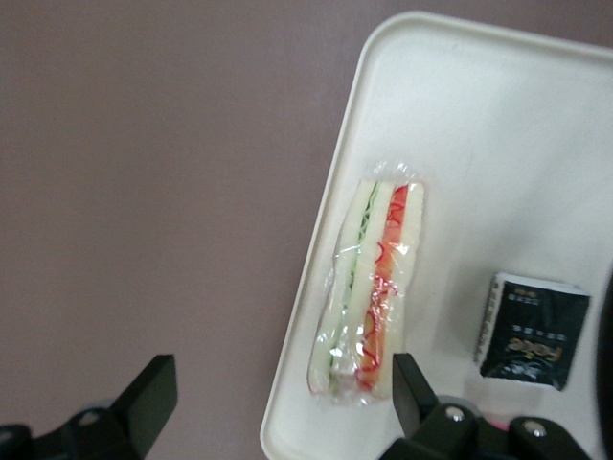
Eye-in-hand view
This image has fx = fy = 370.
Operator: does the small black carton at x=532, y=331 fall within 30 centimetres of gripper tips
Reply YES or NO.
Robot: YES
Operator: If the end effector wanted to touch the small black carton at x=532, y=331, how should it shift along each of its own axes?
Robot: right: 15.6 centimetres / down: 2.5 centimetres / forward: 8.6 centimetres
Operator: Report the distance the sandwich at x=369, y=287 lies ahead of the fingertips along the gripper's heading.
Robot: ~6.9 centimetres
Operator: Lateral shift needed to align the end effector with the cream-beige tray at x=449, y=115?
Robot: right: 10.4 centimetres
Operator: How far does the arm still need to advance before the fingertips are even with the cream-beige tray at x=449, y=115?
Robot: ~11.2 centimetres
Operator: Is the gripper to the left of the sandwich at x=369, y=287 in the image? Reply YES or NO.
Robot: YES
